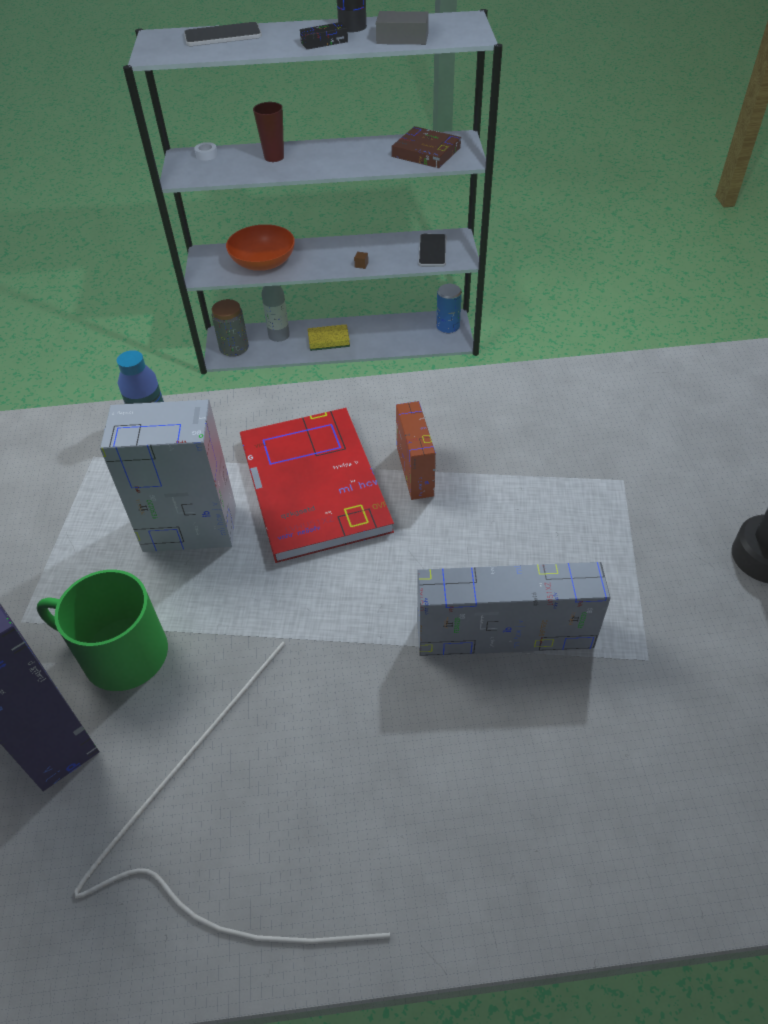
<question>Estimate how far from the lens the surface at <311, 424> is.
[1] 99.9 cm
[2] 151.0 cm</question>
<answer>1</answer>
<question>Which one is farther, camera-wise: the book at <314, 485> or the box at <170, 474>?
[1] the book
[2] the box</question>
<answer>1</answer>
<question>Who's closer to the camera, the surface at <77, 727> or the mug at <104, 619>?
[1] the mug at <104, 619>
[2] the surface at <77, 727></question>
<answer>2</answer>
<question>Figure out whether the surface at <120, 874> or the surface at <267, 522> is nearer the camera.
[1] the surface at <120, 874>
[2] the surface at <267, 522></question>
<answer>1</answer>
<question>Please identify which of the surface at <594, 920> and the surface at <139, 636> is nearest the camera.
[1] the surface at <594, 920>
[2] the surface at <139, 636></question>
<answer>1</answer>
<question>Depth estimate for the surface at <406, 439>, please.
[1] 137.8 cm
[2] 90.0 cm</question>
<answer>2</answer>
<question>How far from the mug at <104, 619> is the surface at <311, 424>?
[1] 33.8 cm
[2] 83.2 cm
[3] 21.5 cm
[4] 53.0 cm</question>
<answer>1</answer>
